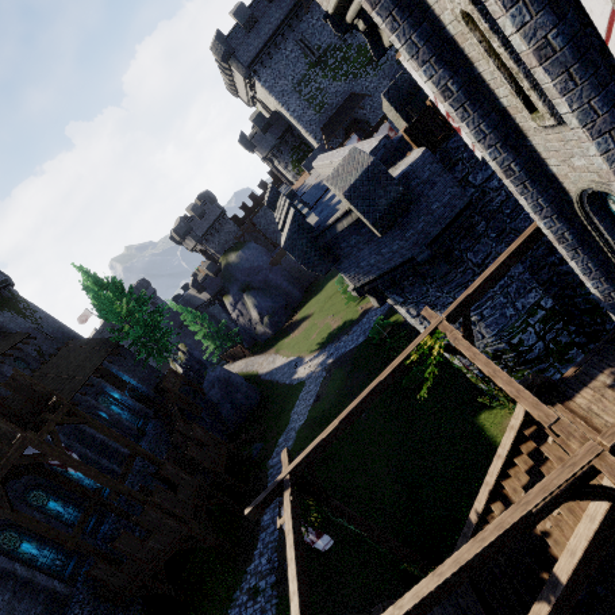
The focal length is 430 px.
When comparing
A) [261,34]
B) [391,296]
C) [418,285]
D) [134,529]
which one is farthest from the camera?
[261,34]

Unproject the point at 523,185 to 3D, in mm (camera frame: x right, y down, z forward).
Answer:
(4335, -2377, 8805)

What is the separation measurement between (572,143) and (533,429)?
258 inches

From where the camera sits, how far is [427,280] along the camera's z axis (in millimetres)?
15194

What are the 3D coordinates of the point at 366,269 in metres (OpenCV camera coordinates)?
(2.13, -1.25, 15.37)

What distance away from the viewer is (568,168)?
792 cm

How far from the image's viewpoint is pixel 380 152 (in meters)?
17.3

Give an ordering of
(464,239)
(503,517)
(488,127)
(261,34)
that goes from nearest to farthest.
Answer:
(503,517) → (488,127) → (464,239) → (261,34)

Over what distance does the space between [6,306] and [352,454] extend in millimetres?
35150

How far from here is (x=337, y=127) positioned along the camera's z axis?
1759 inches

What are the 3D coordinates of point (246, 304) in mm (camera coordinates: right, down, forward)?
(-7709, -64, 56382)

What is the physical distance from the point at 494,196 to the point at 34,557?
1029 inches

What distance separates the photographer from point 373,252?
14.6m

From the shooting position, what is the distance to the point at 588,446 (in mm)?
5835

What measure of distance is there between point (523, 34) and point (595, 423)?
7.56 m

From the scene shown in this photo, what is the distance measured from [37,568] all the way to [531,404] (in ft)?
78.8

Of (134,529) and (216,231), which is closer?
(134,529)

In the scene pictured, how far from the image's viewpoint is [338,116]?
4476cm

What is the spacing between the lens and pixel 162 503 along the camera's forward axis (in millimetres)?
19313

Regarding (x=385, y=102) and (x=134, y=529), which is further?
(x=134, y=529)

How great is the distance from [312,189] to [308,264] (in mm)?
19491

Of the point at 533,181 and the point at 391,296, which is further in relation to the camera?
the point at 391,296

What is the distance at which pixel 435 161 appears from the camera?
13126mm
